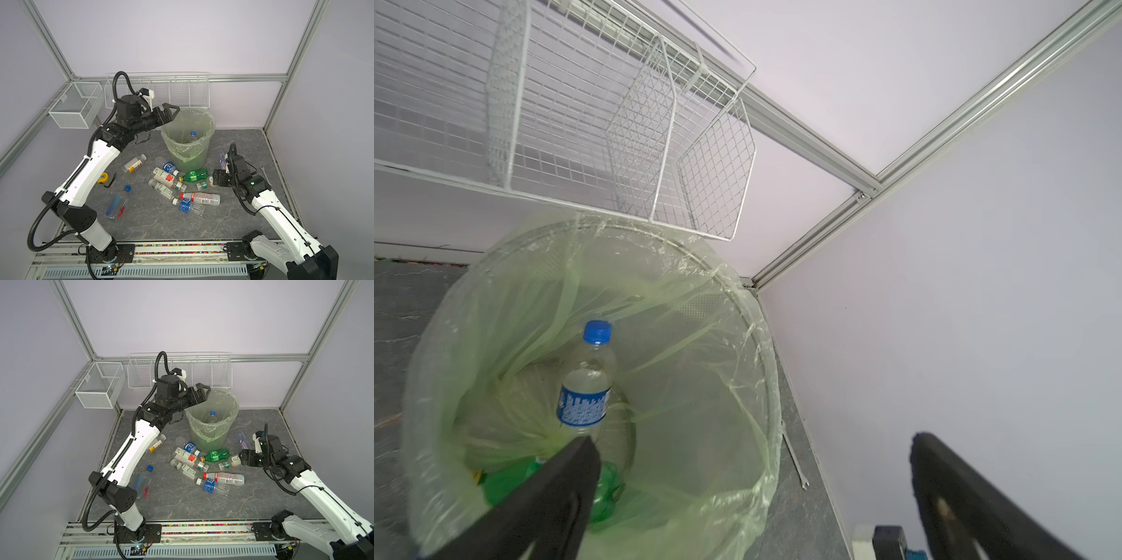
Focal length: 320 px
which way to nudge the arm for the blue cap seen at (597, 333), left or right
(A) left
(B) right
A
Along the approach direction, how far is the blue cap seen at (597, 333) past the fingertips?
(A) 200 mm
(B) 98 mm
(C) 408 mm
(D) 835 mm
A
